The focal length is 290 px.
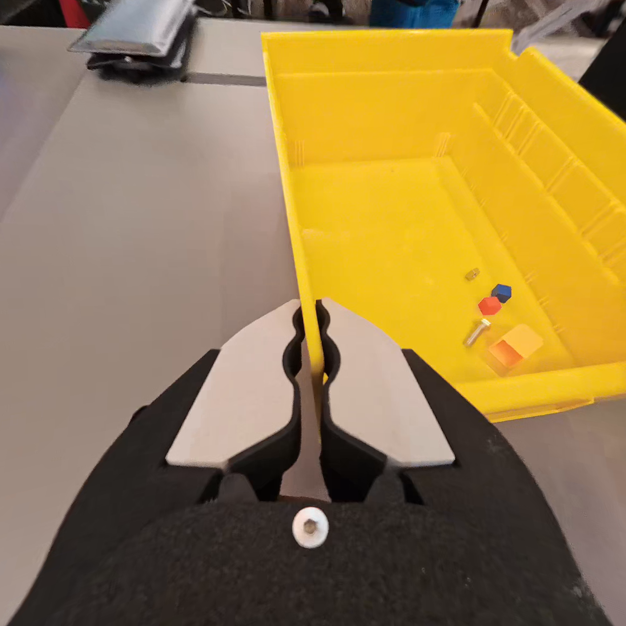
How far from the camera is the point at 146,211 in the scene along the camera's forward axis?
28.6 cm

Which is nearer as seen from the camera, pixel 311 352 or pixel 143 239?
pixel 311 352

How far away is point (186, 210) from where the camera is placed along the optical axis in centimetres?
28.9

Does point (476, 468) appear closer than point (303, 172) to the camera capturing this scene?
Yes

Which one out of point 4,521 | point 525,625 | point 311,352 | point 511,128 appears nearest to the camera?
point 525,625

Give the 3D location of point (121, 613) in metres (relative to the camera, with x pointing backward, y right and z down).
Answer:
(-0.039, -0.026, 0.041)

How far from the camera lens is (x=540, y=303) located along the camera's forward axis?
0.749 feet

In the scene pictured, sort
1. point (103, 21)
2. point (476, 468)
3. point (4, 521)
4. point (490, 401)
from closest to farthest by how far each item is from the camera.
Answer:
point (476, 468)
point (490, 401)
point (4, 521)
point (103, 21)

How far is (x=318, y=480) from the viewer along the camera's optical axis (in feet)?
0.61

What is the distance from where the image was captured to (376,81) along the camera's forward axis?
0.26 metres

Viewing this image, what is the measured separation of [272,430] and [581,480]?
0.801 feet

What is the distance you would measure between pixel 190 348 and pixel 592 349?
0.925 feet

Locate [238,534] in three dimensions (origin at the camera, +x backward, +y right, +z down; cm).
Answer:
(-4.7, -1.2, 3.6)

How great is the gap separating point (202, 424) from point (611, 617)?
26.4 cm

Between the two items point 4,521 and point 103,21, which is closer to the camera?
point 4,521

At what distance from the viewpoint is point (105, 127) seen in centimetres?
33.9

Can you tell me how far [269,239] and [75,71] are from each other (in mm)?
412

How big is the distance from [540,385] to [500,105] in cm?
24.4

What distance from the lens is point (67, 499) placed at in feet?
0.58

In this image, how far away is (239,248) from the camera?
0.27 m

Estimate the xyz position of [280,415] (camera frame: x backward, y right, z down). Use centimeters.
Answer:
(-7.2, -0.8, 2.6)

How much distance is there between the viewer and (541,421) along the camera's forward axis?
0.21m

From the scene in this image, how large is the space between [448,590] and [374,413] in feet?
0.12
